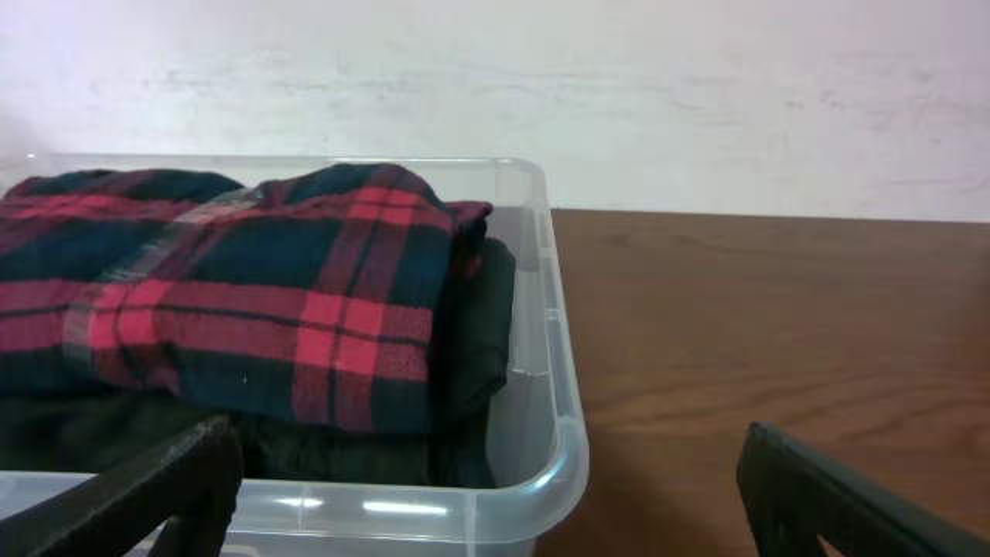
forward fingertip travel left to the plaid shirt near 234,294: 9 cm
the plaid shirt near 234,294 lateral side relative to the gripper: left
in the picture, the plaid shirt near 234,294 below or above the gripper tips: above
